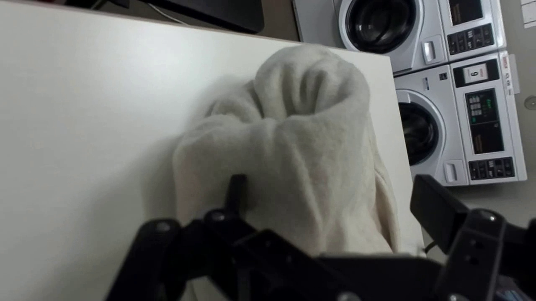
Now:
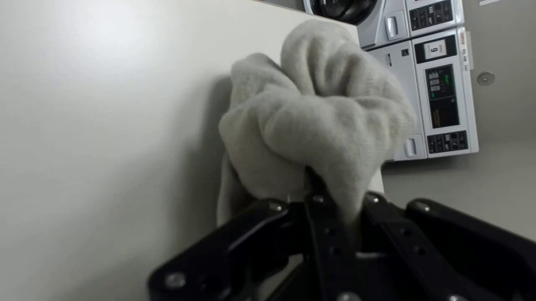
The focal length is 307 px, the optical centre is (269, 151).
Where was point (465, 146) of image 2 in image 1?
[512, 173]
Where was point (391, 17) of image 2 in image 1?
[428, 42]
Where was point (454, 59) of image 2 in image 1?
[497, 83]
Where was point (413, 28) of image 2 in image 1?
[451, 52]
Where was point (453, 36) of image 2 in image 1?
[494, 60]
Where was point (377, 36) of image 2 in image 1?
[414, 60]
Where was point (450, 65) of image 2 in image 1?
[492, 89]
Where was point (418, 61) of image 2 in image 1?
[457, 85]
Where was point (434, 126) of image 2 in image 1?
[475, 152]
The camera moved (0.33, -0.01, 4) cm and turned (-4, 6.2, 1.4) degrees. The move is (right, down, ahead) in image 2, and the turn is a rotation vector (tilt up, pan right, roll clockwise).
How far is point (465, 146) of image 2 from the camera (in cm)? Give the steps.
Same point in image 1: (512, 173)
Lens distortion: small
Without the rotation = (512, 173) rotated by (4, -6.2, -1.4) degrees = (462, 146)
Disparity in x = 462 − 465 = -3 px, too small to triangulate
Depth ≈ 179.2 cm
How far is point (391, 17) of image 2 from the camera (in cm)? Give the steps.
Same point in image 1: (428, 42)
Lens distortion: small
Without the rotation = (428, 42) rotated by (4, -6.2, -1.4) degrees = (389, 20)
Disparity in y = 20 − 17 = 3 px, too small to triangulate
Depth ≈ 181.8 cm
